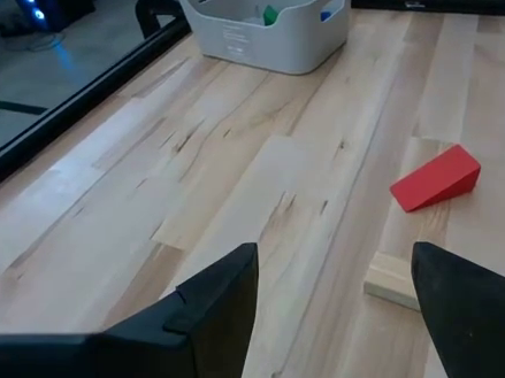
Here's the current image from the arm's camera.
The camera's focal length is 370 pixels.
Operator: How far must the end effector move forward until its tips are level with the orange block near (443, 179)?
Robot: approximately 6.9 inches
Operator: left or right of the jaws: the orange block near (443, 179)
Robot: right
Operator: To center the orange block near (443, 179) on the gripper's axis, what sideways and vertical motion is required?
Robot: right by 3.9 inches, down by 1.2 inches
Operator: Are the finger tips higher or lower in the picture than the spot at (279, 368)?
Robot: higher
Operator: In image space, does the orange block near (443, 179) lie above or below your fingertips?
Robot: above
